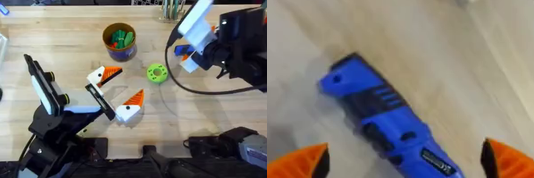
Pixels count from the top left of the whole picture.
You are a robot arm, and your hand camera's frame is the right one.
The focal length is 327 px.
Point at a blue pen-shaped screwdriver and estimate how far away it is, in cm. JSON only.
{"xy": [394, 134], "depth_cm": 29.0}
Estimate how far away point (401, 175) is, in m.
0.343
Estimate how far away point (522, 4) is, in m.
0.466
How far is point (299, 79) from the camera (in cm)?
27.6
